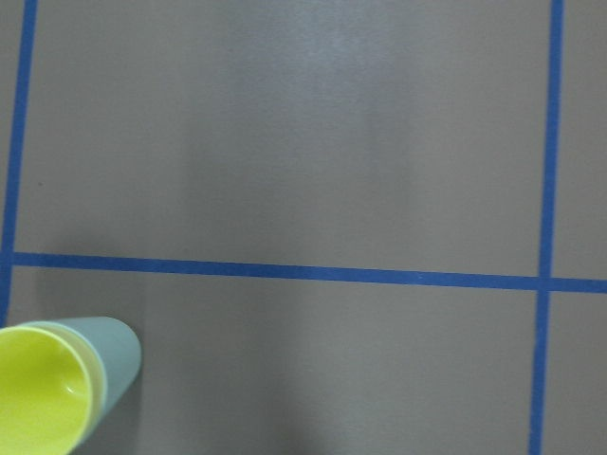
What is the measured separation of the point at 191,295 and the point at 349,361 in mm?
128

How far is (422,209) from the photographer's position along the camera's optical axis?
0.329 m

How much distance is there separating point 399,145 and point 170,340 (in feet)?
0.742

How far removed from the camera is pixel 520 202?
329 millimetres

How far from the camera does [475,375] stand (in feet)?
1.071

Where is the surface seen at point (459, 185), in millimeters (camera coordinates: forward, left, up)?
(329, -117, 31)

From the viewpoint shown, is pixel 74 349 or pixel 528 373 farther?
pixel 528 373

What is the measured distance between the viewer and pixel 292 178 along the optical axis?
329 millimetres

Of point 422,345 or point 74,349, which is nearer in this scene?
point 74,349

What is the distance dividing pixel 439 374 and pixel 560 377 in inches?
3.57

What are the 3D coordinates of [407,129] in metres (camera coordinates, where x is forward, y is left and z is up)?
(0.330, -0.078, 0.073)

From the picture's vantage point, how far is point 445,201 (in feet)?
1.080

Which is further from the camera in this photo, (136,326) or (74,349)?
(136,326)

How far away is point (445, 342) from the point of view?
327mm

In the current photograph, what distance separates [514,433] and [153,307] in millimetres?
286

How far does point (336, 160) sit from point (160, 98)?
0.141 m

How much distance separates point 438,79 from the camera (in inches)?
13.02

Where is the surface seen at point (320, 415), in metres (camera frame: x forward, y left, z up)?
(0.326, -0.012, -0.141)

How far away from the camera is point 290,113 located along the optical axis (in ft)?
1.084

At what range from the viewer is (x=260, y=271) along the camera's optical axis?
1.076ft
